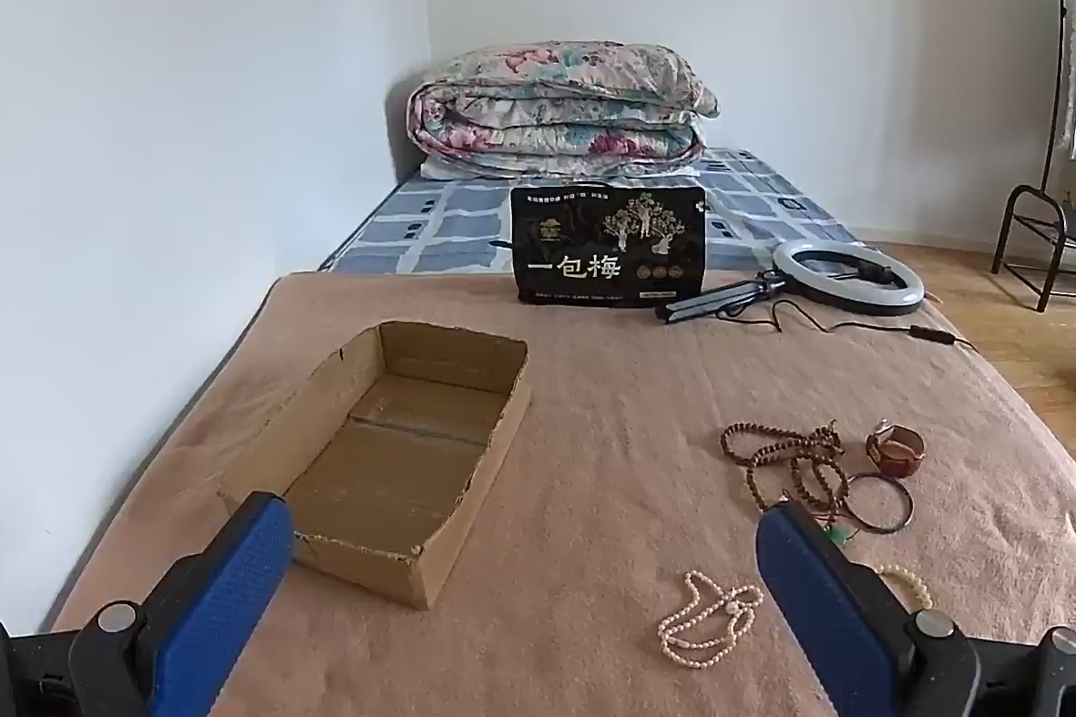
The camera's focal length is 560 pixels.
If the centre marker had to be moved to sit on the red-strapped watch, should the marker go right or left? Answer: right
If a printed copy of the photo were rotated by 180 degrees twice, where would the red-strapped watch be, right or left? Answer: right
